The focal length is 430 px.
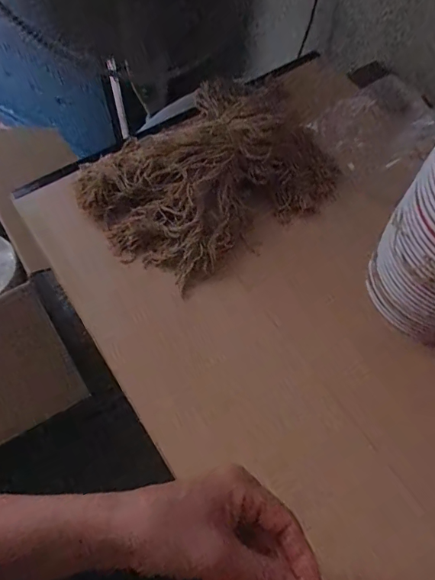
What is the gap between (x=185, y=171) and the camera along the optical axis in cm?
57.6

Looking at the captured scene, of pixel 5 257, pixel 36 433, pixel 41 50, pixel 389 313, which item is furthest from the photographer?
pixel 41 50

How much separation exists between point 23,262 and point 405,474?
2.340 ft

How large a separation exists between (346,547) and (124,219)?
1.712 feet

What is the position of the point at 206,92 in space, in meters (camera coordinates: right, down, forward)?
(-0.019, -0.338, 0.739)

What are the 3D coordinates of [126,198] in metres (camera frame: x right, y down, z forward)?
(-0.126, -0.127, 0.595)

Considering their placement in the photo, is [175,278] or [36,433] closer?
[175,278]

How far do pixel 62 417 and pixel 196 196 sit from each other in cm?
45.5

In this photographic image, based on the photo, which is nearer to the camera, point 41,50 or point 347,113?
point 347,113

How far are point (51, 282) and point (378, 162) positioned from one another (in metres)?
0.584

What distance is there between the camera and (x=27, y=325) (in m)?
0.767

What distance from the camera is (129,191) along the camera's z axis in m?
0.594

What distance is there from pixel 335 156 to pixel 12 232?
1.981ft

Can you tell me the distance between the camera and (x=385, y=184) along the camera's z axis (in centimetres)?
60.0

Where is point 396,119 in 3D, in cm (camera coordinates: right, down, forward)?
(24.8, -23.6, 59.7)

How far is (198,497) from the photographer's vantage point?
29.1 cm

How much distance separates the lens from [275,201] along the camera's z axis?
0.598 m

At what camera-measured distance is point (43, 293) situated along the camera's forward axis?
777mm

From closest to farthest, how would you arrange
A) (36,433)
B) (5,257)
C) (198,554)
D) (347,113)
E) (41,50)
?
1. (198,554)
2. (347,113)
3. (36,433)
4. (5,257)
5. (41,50)

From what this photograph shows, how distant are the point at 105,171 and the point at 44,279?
0.281m

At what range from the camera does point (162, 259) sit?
0.569 metres

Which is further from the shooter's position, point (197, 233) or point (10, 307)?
point (10, 307)

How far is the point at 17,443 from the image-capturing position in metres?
0.720
